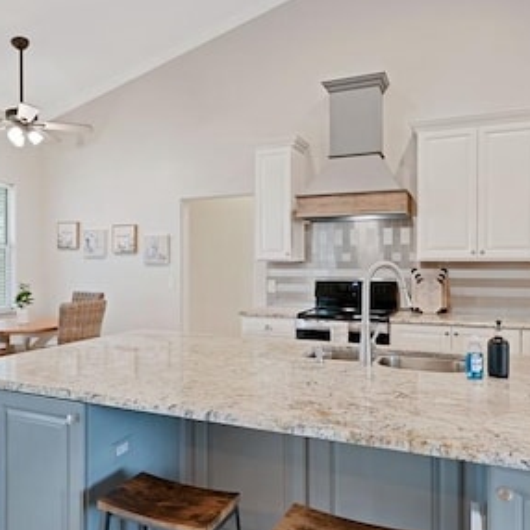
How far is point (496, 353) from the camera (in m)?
1.789
